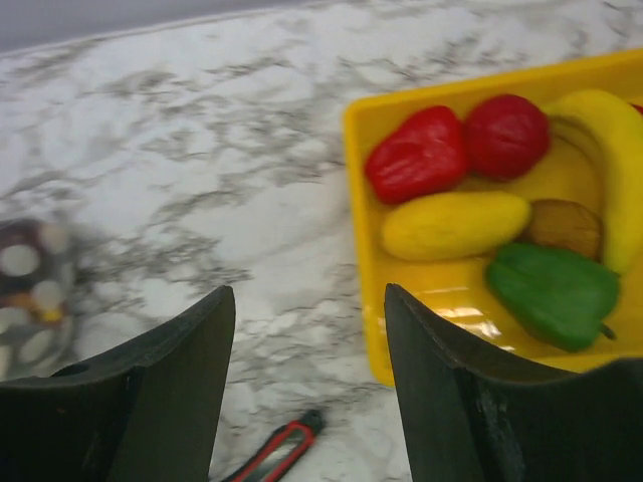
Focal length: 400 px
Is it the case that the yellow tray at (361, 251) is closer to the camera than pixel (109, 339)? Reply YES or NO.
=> YES
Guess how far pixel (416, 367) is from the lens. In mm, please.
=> 97 mm
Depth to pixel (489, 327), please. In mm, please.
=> 337 mm
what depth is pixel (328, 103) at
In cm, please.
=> 42.1 cm
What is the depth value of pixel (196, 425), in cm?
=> 10.2 cm
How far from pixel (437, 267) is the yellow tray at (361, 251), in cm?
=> 8.3 cm
